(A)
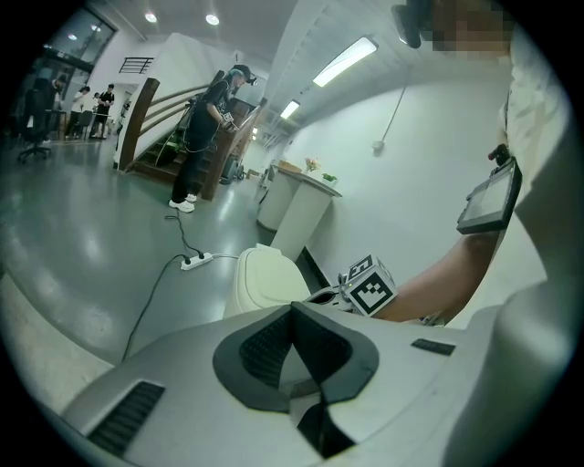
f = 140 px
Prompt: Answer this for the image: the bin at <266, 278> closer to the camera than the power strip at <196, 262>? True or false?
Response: true

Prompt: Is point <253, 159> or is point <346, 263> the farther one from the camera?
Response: point <253, 159>

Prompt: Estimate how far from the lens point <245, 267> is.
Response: 0.368m

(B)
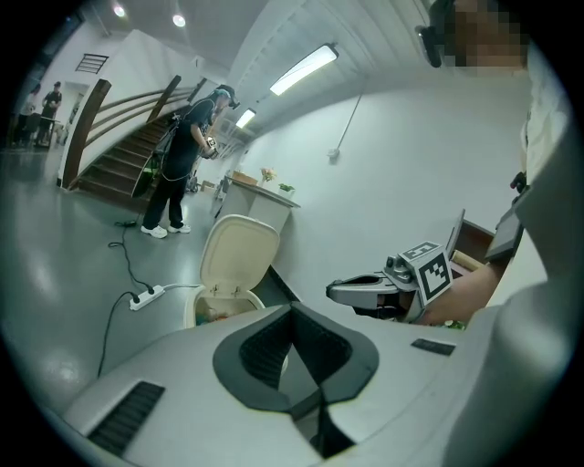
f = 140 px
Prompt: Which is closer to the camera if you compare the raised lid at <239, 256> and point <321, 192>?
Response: the raised lid at <239, 256>

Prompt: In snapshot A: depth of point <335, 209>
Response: 1.422m

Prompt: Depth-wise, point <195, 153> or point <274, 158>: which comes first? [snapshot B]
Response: point <195, 153>

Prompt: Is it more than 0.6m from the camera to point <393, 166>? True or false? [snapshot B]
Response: true

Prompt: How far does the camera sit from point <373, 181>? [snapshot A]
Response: 1.080m

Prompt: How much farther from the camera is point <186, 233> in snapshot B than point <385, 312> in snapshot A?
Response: 1.201m

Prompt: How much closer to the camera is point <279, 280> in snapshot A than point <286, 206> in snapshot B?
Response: 0.690m

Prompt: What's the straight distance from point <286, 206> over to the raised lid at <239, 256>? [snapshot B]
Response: 0.764m

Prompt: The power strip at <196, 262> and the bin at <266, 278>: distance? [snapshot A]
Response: 0.688m

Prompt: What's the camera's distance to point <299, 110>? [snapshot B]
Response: 2.107m

